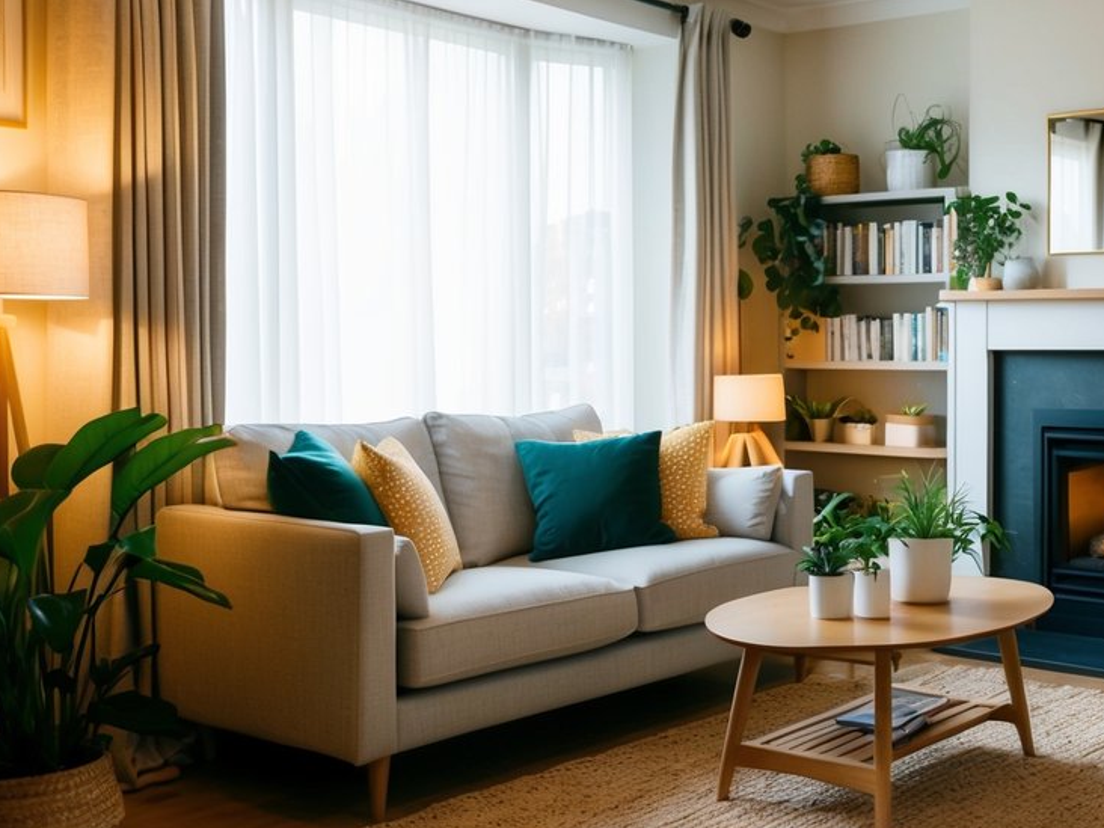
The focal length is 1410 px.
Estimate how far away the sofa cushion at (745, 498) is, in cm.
456.2
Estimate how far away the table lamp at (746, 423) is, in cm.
543.4
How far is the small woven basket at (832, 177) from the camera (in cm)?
593.0
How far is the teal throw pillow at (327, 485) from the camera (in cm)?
356.4
